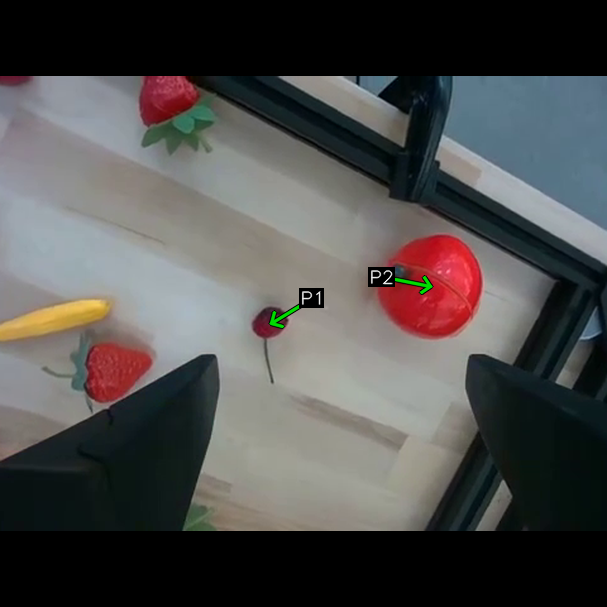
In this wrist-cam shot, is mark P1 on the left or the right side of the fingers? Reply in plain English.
Pretty sure it's left.
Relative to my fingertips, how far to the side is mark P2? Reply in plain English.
Probably 5.1 cm to the right.
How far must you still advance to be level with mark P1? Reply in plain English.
About 12.4 cm along the axis.
